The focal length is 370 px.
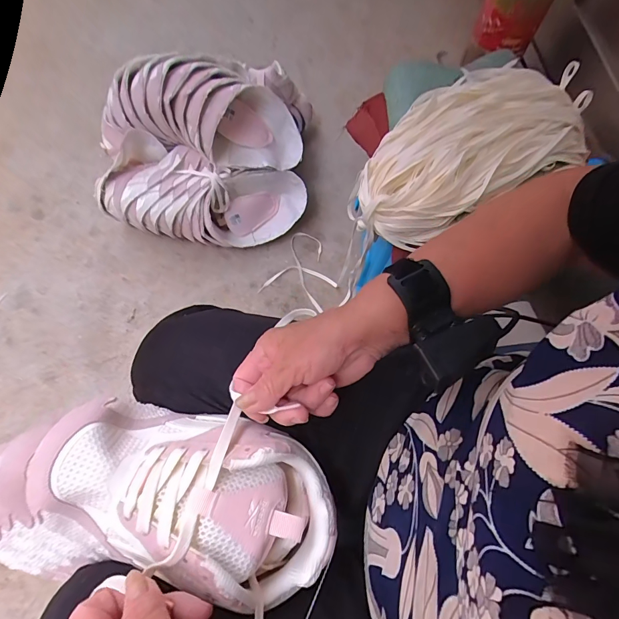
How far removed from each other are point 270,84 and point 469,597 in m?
0.894

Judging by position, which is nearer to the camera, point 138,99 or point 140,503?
point 140,503

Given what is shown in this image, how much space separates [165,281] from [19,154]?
1.742 feet

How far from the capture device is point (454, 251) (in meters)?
0.283

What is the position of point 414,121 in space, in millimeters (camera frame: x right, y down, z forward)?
(155, -279, 552)

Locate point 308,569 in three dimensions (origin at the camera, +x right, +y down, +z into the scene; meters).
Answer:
(-0.001, 0.181, 0.260)

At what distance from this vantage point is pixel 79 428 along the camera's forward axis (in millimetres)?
273

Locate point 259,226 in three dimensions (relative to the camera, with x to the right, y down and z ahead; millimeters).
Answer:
(-112, -187, 839)

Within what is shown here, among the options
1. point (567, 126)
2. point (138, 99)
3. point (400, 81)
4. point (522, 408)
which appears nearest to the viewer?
point (522, 408)

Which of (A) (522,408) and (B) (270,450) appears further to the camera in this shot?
(B) (270,450)

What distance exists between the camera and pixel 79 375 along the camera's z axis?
0.735m

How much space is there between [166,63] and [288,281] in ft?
1.509

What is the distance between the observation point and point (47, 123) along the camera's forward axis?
0.953 metres

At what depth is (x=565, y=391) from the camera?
199mm

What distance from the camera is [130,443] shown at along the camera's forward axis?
0.930ft

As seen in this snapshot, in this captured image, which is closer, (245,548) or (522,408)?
(522,408)

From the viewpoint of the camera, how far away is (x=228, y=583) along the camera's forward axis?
9.31 inches

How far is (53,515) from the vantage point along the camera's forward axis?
0.261 m

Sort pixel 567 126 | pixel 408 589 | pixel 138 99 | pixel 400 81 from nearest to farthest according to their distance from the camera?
1. pixel 408 589
2. pixel 567 126
3. pixel 400 81
4. pixel 138 99

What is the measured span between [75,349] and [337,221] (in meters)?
0.644

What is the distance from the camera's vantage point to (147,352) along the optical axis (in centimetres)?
34.2

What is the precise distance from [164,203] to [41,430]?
52.9 cm

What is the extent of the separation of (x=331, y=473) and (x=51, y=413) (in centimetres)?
65.9
